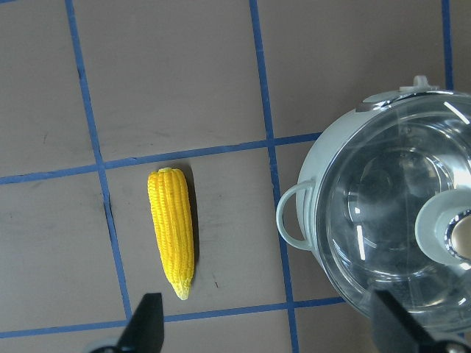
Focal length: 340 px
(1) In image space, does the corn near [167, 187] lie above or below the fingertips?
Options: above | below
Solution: above
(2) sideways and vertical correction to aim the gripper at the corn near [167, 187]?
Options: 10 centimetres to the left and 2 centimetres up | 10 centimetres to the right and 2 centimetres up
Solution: 10 centimetres to the left and 2 centimetres up
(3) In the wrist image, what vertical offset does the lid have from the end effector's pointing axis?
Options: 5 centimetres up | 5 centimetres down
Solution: 5 centimetres up
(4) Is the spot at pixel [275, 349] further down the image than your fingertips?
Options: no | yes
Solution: yes
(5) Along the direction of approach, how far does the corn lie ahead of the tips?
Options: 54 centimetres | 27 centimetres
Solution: 27 centimetres
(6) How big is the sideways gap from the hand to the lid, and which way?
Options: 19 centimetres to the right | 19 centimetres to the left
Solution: 19 centimetres to the right
